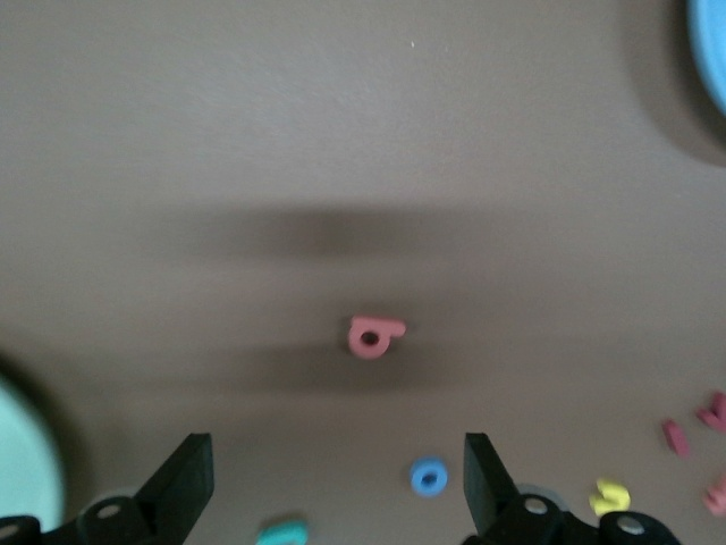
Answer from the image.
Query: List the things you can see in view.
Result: Several small pink, blue, yellow and teal letter-like pieces, parts of two round blue and mint objects, and black gripper fingers over a grey-brown surface.
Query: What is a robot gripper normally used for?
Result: It's used to grasp, hold and move objects.
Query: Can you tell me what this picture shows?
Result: A wrist-camera view of a plain grey-brown surface with small colourful letter-like pieces scattered on it, black gripper fingers at the bottom and round objects at two edges.
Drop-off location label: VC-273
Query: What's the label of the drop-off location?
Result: VC-273
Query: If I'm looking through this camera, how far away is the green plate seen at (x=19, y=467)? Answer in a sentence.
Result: Along the camera's viewing axis, the green plate seen at (x=19, y=467) is 26.2 cm out.
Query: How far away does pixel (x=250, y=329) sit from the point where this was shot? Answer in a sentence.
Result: The distance from the camera to pixel (x=250, y=329) comes out to 26.4 cm.
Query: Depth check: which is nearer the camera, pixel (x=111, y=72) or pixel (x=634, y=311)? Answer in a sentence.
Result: Of pixel (x=111, y=72) and pixel (x=634, y=311), the lower depth value goes to pixel (x=111, y=72).
